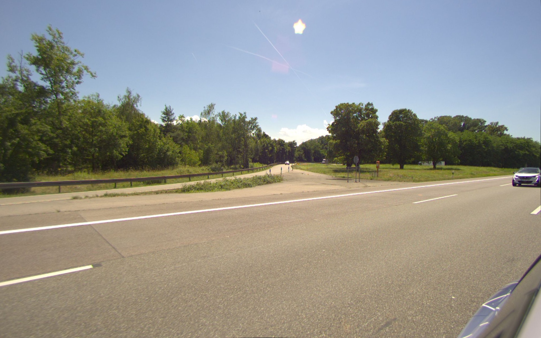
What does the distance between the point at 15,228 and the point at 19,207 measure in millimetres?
4395

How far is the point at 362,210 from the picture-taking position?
31.3 ft

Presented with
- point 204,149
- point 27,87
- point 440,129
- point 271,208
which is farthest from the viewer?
point 440,129

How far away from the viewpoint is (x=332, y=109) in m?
53.9

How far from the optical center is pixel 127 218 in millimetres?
8546

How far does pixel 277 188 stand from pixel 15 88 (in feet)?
90.4

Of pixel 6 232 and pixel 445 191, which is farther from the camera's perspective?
pixel 445 191

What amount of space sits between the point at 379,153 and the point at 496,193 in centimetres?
3548

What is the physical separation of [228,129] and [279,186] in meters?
33.7

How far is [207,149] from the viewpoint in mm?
60306

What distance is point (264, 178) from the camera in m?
24.2

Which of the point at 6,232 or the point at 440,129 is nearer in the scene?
the point at 6,232

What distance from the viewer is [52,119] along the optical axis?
28.5 meters

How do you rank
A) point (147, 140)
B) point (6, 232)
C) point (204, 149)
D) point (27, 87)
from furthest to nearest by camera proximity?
1. point (204, 149)
2. point (147, 140)
3. point (27, 87)
4. point (6, 232)

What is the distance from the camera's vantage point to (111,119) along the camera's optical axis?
33.7 metres

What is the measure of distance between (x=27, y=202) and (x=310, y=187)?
50.6 ft

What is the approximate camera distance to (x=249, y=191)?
16717 millimetres

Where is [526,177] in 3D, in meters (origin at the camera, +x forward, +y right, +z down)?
(22.71, 21.05, 0.91)

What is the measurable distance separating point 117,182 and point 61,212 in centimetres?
1954

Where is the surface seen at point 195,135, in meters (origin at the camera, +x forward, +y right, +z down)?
(63.88, -16.36, -6.70)

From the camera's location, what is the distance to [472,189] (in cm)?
1815

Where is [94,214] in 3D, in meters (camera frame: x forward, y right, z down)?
(8.73, -5.38, 1.47)

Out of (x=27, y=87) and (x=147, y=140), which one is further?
(x=147, y=140)
